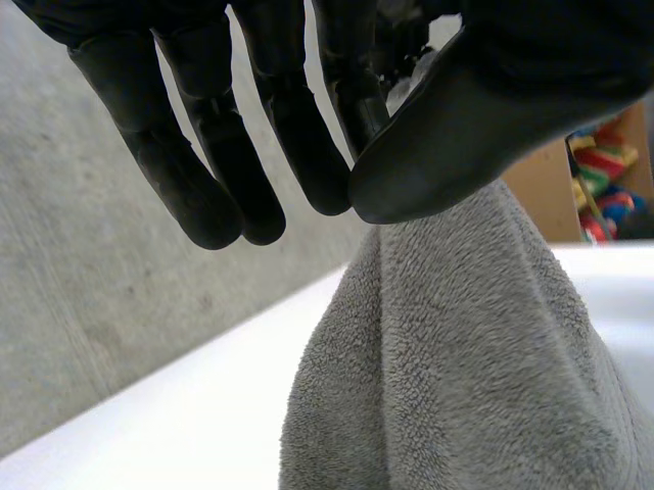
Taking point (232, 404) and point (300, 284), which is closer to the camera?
point (232, 404)

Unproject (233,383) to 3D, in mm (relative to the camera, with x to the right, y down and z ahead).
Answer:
(-136, 195, 577)

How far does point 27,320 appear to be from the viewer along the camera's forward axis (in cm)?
59.6

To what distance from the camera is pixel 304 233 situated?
2.997 ft

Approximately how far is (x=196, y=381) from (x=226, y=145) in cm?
55.9

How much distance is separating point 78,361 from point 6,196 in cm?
27.4

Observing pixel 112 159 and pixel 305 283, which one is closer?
pixel 112 159

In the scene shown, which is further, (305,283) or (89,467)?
(305,283)

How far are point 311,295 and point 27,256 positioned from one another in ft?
1.623

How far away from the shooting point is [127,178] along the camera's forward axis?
27.11 inches

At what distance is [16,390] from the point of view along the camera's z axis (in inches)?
23.11

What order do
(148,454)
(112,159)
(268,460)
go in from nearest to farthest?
(268,460)
(148,454)
(112,159)

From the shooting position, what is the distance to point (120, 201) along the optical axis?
680 millimetres

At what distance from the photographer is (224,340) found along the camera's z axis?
0.748 meters

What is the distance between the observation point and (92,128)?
0.657 m

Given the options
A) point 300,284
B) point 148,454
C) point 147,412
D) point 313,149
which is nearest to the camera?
point 313,149

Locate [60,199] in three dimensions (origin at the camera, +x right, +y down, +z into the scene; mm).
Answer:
(-421, -77, 627)

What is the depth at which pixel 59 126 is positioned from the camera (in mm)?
629

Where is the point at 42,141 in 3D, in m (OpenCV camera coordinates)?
(-0.442, -0.166, 0.615)

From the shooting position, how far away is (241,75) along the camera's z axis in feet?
2.712

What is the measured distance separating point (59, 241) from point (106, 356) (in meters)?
0.202

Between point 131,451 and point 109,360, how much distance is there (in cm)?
22.2

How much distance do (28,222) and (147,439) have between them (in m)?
0.374
